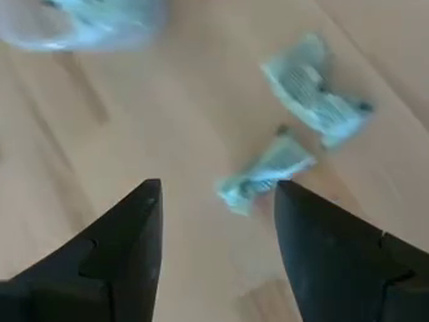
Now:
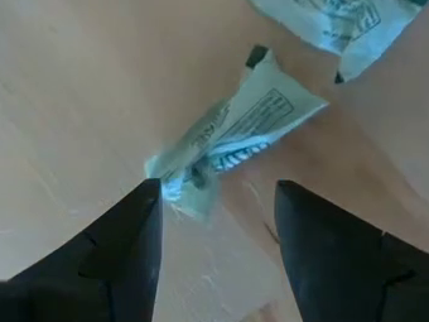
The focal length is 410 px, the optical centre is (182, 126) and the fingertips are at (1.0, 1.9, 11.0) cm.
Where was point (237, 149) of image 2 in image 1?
[267, 178]
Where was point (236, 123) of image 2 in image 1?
[266, 164]
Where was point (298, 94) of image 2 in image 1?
[299, 151]
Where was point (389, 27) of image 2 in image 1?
[348, 122]
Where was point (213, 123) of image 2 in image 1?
[255, 163]
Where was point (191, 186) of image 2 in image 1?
[241, 197]
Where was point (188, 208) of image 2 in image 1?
[240, 211]
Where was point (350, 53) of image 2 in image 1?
[328, 133]
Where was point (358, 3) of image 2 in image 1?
[333, 109]
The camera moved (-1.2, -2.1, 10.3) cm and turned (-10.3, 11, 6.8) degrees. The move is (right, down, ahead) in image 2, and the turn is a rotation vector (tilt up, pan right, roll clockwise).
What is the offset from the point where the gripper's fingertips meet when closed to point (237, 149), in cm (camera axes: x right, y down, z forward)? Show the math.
In image 1: (267, 178)
Lens distortion: small
With the camera's turn undone = (267, 178) rotated by (10.3, -11, -6.8) degrees = (188, 98)
Disparity in y = 98 - 149 = -51 px
Pixels from centre = 98 - 126 = -28 px
Depth = (focal length · move down - pixels from centre · move ahead) / disparity = (410 · (-2.1) - (-28) · 10.3) / (-51) = (-861 - (-288.4)) / (-51) = -572.6 / (-51) = 11.2 cm
Right of the camera = (x - centre x) · depth / focal length = (237 - 182) · 11.2 / 410 = 1.5 cm
Down from the camera = (y - centre y) · depth / focal length = (149 - 126) · 11.2 / 410 = 0.6 cm
Offset = (right, down, depth) - fingertips = (1.5, 0.6, 11.2) - (1.0, 1.9, 11.0) = (0.5, -1.3, 0.2) cm
Would the fingertips close on that exact spot? maybe
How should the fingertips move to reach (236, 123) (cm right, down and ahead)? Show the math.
In image 1: (266, 164)
Lens distortion: small
With the camera's turn undone = (266, 164) rotated by (10.3, -11, -6.8) degrees = (186, 85)
Disparity in x = 186 - 236 = -50 px
Pixels from centre = 186 - 182 = 4 px
Depth = (focal length · move right - pixels from centre · move ahead) / disparity = (410 · (-1.2) - 4 · 10.3) / (-50) = (-492 - 41.2) / (-50) = -533.2 / (-50) = 10.7 cm
Right of the camera = (x - centre x) · depth / focal length = (236 - 182) · 10.7 / 410 = 1.4 cm
Down from the camera = (y - centre y) · depth / focal length = (123 - 126) · 10.7 / 410 = -0.1 cm
Offset = (right, down, depth) - fingertips = (1.4, -0.1, 10.7) - (1.0, 1.9, 11.0) = (0.4, -2.0, -0.3) cm
Would the fingertips close on that exact spot? no
